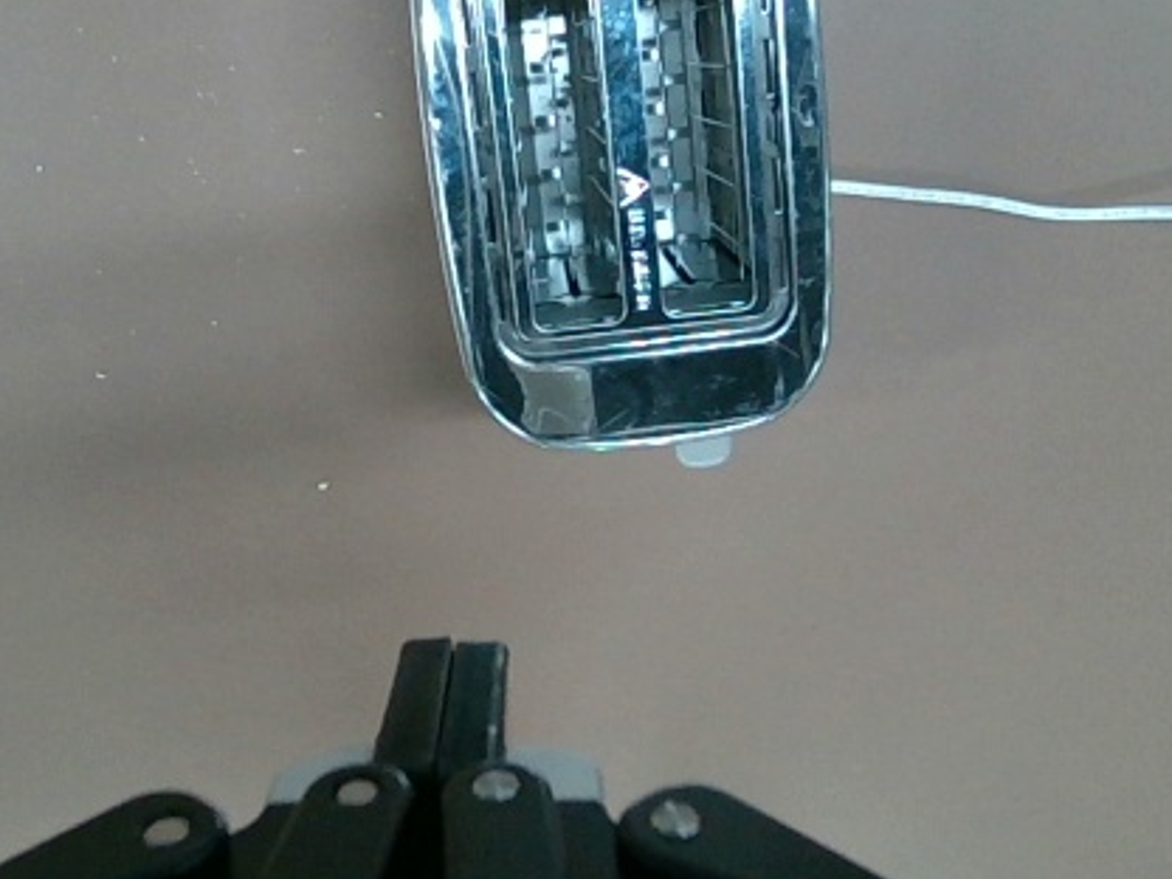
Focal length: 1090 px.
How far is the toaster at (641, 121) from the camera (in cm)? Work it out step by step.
Actual size ≈ 15.4 cm
Endpoints: (427, 145), (824, 101)
Size in pixels = √((824 − 427)² + (145 − 101)²) = 399 px
Distance from the camera = focal length × actual size ÷ size in pixels = 1090 × 15.4 ÷ 399 = 42.1 cm
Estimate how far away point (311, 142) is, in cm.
59.8
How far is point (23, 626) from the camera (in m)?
0.66
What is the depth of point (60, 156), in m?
0.60
